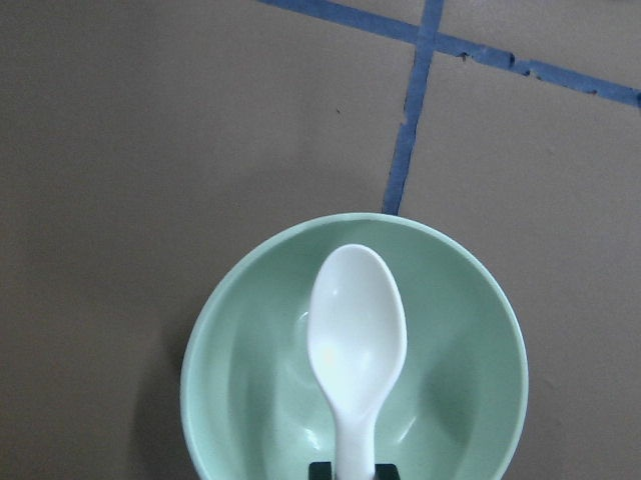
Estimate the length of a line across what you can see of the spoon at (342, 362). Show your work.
Actual size ≈ 3.2 cm
Edge pixels: (310, 362), (403, 362)
Apparent size = 403 − 310 = 93 px
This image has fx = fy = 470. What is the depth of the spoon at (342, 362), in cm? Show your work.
Depth = focal length × actual size / apparent size = 470 × 3.2 / 93 = 16.2 cm
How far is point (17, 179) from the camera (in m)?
0.214
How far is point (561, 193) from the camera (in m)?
0.251
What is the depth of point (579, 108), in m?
0.253
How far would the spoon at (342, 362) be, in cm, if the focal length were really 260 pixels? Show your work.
Depth = focal length × actual size / apparent size = 260 × 3.2 / 93 = 8.9 cm
